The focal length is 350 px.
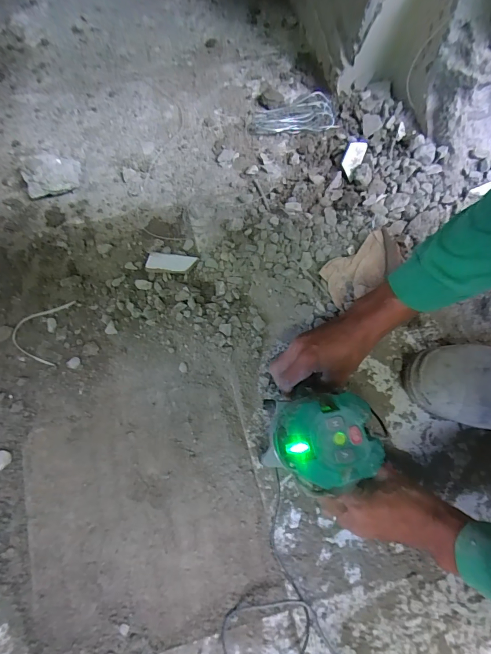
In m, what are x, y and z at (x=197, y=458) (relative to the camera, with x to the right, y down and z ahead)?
(-0.066, 0.182, 0.477)

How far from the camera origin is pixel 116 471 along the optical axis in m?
0.474

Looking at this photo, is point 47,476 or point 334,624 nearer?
point 334,624

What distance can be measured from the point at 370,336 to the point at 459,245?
136mm

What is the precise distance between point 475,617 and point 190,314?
0.535m

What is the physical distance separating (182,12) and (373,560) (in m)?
1.126

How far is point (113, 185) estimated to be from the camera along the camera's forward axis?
0.614 meters

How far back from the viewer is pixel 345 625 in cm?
41.9

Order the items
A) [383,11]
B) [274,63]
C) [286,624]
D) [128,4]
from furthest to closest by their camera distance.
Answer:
[128,4] > [274,63] > [383,11] > [286,624]

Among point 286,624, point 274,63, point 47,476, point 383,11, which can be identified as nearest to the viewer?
point 286,624

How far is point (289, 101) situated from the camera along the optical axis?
0.672m

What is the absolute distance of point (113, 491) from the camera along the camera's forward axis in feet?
1.535

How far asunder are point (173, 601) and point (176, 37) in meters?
1.026

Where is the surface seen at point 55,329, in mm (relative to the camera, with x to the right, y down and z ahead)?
(-292, 5, 533)

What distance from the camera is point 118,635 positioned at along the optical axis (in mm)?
418

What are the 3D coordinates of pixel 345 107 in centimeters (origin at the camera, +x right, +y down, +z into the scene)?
(19.1, -41.8, 66.0)

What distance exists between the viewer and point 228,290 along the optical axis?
0.534 metres

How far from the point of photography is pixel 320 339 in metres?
0.434

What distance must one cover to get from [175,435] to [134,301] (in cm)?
21.5

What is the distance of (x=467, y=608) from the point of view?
1.408ft

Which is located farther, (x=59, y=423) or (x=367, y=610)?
(x=59, y=423)

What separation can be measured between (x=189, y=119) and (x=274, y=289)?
39.6 centimetres
